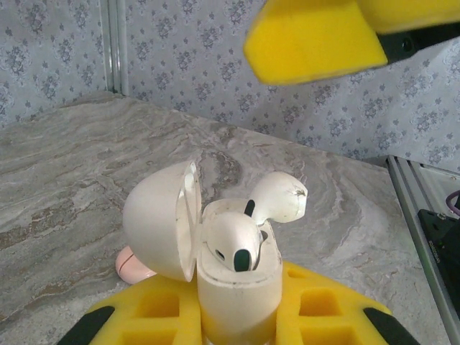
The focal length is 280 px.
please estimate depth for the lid 0.060 metres
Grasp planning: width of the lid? 0.018 metres
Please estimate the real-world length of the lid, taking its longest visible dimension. 0.025 metres
